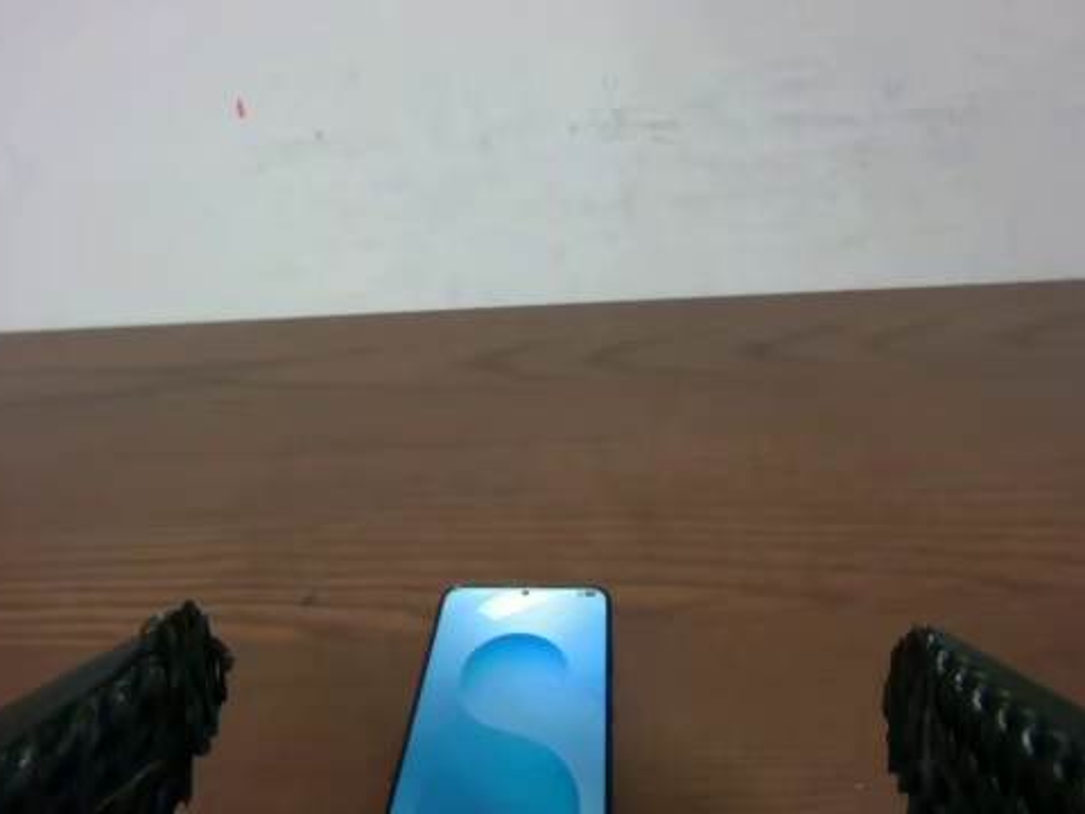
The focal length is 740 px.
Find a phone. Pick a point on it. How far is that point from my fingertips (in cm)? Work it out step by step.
Where the fingertips would meet: at (545, 667), depth ≈ 9.5 cm
Phone: at (509, 733), depth ≈ 26.2 cm
Ahead = object depth - fingertip depth = 26.2 - 9.5 = 16.7 cm
Right of the fingertips ≈ -1.4 cm
Down from the fingertips ≈ 8.3 cm
Total distance = sqrt(ahead^2 + right^2 + down^2) = sqrt(16.7^2 + (-1.4)^2 + 8.3^2) = 18.7 cm
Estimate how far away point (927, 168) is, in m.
0.58
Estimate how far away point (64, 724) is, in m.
0.07
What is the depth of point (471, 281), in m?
0.60
